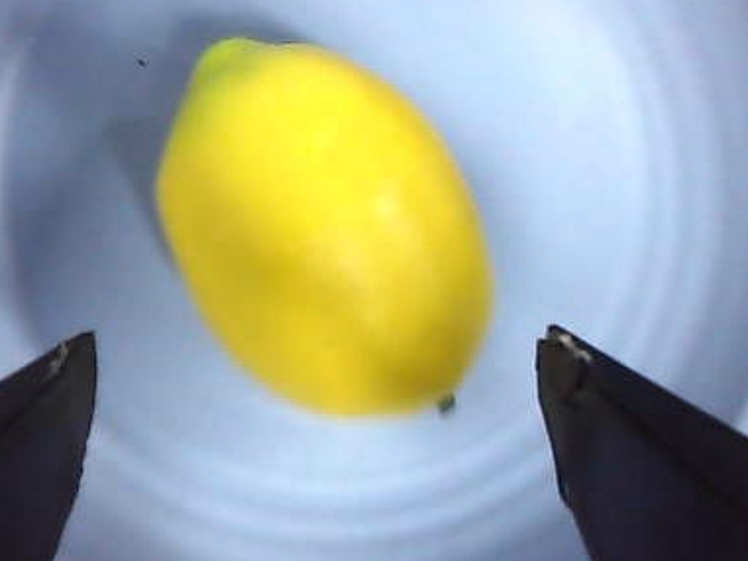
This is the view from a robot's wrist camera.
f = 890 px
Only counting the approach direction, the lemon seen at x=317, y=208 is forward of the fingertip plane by 0.062m.
